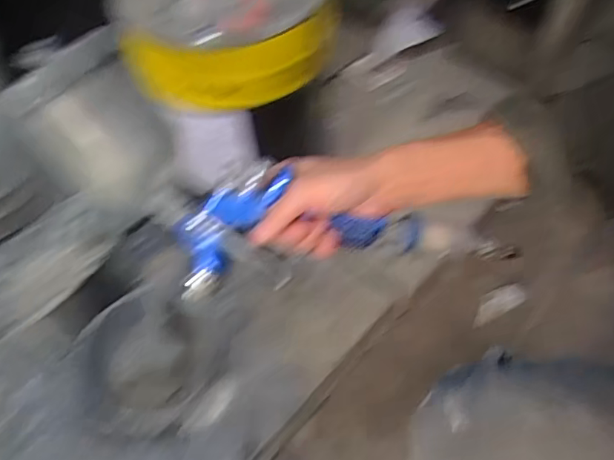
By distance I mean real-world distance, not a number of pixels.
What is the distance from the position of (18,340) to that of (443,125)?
0.759 meters

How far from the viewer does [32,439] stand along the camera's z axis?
0.676m

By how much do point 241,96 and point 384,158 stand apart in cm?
26.8

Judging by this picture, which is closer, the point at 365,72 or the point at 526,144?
the point at 526,144

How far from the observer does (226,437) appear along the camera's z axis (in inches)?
25.88

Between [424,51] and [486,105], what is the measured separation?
16.6 cm

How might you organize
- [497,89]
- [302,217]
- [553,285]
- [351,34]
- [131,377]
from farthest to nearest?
1. [351,34]
2. [497,89]
3. [553,285]
4. [131,377]
5. [302,217]

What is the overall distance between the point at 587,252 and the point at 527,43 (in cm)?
37.6

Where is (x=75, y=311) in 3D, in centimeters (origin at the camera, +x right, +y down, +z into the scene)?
(-30.4, 10.6, 70.0)

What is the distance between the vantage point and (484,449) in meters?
0.316

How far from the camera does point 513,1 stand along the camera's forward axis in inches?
35.97

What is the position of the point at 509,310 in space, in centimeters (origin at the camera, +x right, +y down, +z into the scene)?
(29.7, 11.8, 78.5)

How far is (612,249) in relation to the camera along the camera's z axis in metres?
0.818

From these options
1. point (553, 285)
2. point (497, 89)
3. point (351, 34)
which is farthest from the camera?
point (351, 34)

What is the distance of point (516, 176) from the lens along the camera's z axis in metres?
0.453

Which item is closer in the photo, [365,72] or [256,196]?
[256,196]

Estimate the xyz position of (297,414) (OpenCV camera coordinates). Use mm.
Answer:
(-12, 236, 684)

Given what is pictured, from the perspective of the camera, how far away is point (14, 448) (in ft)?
2.229

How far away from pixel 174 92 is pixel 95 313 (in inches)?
12.41

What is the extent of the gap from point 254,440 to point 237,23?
0.520 meters

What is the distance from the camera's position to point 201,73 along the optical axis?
0.606m

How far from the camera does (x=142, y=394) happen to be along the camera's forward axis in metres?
0.655

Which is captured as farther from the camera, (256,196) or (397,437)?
(397,437)
